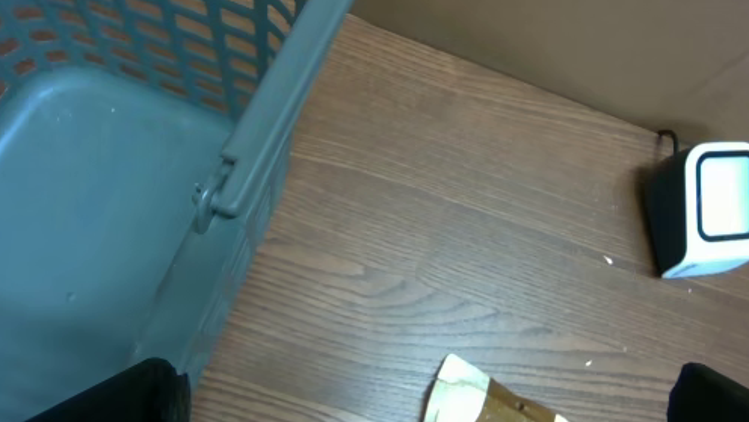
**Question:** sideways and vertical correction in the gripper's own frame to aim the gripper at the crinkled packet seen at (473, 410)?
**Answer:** Right by 47mm, down by 260mm.

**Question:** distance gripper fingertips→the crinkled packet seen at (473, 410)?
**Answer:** 350mm.

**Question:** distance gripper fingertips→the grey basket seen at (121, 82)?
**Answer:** 442mm.

